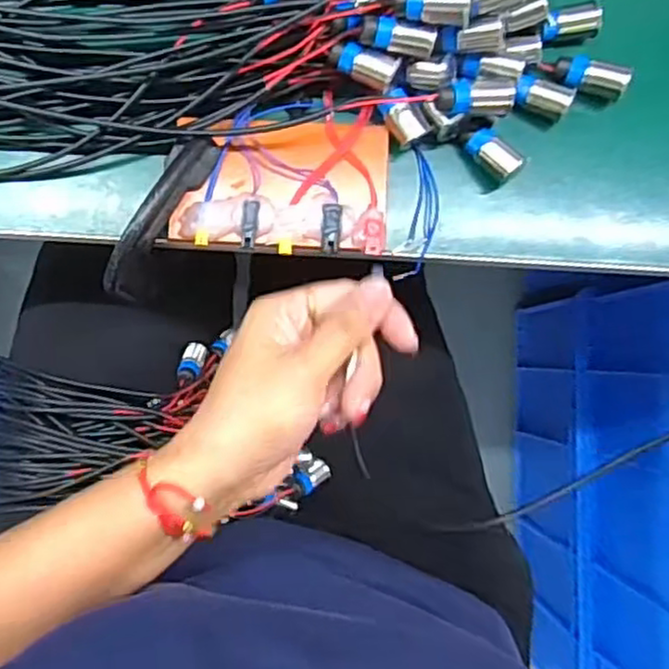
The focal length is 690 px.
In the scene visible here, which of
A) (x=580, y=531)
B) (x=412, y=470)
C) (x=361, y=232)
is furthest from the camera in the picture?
(x=580, y=531)

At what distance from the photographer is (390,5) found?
1.109ft

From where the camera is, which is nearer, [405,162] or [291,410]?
[291,410]

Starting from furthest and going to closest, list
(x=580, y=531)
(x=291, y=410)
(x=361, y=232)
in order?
(x=580, y=531) → (x=361, y=232) → (x=291, y=410)

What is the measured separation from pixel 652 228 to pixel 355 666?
271 millimetres

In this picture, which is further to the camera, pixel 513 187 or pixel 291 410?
pixel 513 187

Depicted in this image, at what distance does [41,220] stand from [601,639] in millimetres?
806

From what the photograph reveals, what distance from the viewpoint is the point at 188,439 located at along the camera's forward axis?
13.67 inches

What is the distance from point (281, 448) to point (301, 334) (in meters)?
0.058

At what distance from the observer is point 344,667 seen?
27.2 cm

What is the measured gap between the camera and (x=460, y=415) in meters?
0.590

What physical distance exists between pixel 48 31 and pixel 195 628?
1.056ft

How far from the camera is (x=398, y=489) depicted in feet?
1.744

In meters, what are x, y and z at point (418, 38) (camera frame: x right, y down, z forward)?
(0.040, -0.148, 0.340)

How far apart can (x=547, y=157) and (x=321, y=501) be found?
271mm

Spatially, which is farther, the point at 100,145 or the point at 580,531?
the point at 580,531

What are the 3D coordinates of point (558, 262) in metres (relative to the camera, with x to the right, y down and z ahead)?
(0.117, -0.042, 0.402)

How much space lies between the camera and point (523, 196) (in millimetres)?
398

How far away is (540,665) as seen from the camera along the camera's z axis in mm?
1049

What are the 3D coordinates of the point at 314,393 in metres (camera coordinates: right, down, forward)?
(-0.012, 0.027, 0.345)

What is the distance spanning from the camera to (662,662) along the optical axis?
784mm

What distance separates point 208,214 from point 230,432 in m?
0.117

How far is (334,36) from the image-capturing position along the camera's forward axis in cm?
34.8
